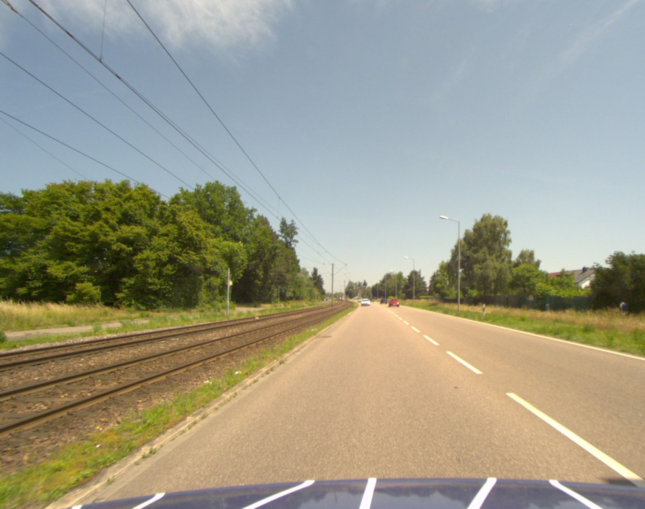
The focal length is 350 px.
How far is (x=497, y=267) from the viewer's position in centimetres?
4835

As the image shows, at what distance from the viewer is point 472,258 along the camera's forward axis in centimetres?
5115

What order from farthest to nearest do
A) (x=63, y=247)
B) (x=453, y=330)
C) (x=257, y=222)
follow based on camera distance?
1. (x=257, y=222)
2. (x=63, y=247)
3. (x=453, y=330)

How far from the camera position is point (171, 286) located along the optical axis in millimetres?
33402

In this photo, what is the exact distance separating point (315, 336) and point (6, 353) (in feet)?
30.3

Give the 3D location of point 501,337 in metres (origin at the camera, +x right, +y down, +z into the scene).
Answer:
(7.20, 3.28, 12.95)

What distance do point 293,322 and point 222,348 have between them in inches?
462

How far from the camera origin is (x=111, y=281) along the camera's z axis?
32639 mm

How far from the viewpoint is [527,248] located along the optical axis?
49571 millimetres

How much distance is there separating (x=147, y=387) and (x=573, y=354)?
1054 cm

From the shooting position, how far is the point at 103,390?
705 centimetres

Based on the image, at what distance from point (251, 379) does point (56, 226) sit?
32546mm

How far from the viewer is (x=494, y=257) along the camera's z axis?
164 ft

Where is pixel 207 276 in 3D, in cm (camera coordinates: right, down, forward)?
(-1218, 259, 4080)

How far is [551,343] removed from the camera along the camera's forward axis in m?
11.1

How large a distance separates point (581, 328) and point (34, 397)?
19.3 metres

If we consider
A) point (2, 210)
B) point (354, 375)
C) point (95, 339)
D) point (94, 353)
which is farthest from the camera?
point (2, 210)

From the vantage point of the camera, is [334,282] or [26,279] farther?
[334,282]

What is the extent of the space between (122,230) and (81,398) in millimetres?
26937

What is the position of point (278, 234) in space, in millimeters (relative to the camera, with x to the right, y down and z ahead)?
(-7073, -3160, 64663)

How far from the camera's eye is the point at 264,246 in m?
57.2

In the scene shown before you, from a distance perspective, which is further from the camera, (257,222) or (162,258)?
(257,222)
